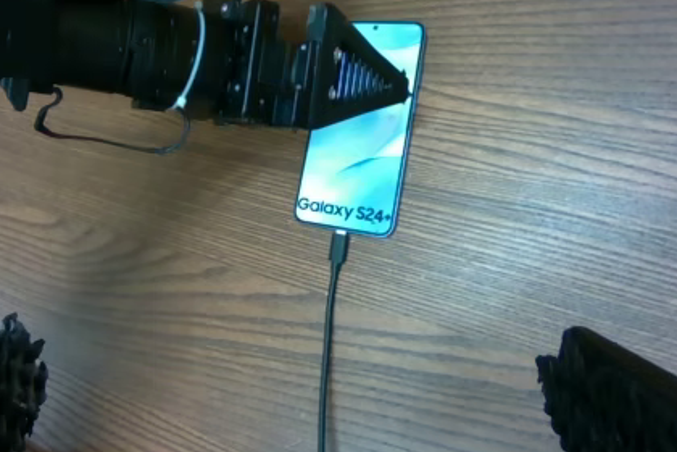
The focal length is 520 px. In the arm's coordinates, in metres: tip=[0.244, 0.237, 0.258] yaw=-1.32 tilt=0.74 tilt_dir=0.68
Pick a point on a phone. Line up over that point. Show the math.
Phone: at (358, 149)
Where the gripper would land: (450, 305)
Offset right in the image ≈ -0.058 m
Offset up in the image ≈ 0.108 m
Image right, in the arm's axes = (cos(yaw), sin(yaw)) = (cos(-1.32), sin(-1.32)) = (0.248, -0.969)
Image up, in the arm's axes = (-sin(yaw), cos(yaw)) = (0.969, 0.248)
Move = offset right × image right + offset up × image up = -0.058 × (0.248, -0.969) + 0.108 × (0.969, 0.248) = (0.090, 0.083) m
New position = tip + move = (0.244, 0.237) + (0.090, 0.083) = (0.334, 0.320) m
Distance to move = √(0.090² + 0.083²) = 0.122 m
Already lined up (within 0.02 m)? 0.122 ≥ 0.02, so no
